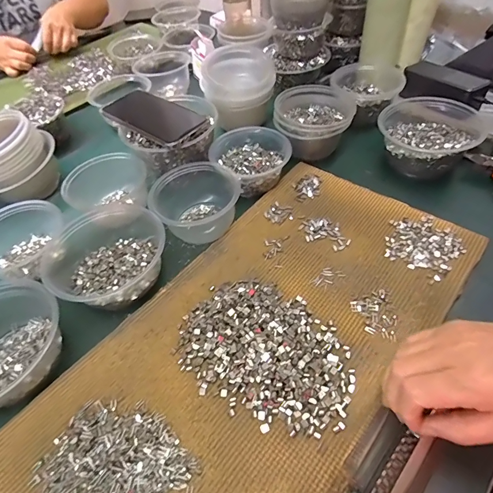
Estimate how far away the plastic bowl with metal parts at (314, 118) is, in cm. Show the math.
Edges: (273, 110), (356, 110)
True span ≈ 13.0 cm
Span in the image = 356 − 273 = 83 px
Focal length ≈ 350 px
Distance = focal length × true span ÷ span in the image = 350 × 13.0 ÷ 83 = 54.8 cm
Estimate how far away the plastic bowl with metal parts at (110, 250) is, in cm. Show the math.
Edges: (41, 258), (161, 258)
True span ≈ 14.7 cm
Span in the image = 161 − 41 = 120 px
Distance = focal length × true span ÷ span in the image = 350 × 14.7 ÷ 120 = 42.9 cm
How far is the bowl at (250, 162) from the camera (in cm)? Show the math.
Edges: (225, 132), (273, 186)
True span ≈ 10.8 cm
Span in the image = √((273 − 225)² + (186 − 132)²) = 72 px
Distance = focal length × true span ÷ span in the image = 350 × 10.8 ÷ 72 = 52.5 cm
